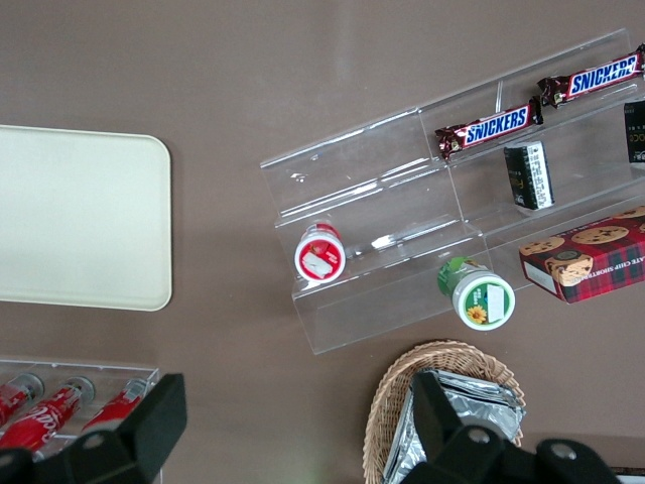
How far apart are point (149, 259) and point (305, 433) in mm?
361

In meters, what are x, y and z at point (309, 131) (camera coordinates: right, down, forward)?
(-0.026, -0.146, 0.543)

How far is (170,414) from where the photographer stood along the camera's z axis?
126mm

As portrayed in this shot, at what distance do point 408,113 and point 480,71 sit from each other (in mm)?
105

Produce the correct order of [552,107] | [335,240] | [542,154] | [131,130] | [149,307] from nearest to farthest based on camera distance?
[335,240], [542,154], [552,107], [131,130], [149,307]

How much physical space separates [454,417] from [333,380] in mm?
536

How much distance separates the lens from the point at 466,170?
552 mm

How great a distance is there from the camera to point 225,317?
0.60 metres

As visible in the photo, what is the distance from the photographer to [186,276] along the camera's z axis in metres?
0.59

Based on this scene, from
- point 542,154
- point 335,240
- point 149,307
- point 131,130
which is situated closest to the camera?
point 335,240

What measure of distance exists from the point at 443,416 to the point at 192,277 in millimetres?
534

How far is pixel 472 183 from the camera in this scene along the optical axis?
55.7 centimetres

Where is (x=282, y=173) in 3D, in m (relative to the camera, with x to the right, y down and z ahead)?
(-0.064, -0.090, 0.555)

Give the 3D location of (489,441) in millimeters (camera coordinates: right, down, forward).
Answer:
(39, 49, 97)

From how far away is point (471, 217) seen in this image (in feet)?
1.86

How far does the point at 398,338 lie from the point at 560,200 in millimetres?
298

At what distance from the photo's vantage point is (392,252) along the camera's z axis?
0.56 m

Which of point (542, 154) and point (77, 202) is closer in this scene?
point (542, 154)

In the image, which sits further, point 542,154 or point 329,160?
point 329,160

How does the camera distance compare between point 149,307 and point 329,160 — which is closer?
point 329,160

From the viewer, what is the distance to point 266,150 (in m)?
0.55

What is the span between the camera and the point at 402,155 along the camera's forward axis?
0.55m

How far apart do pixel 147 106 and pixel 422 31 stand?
378mm
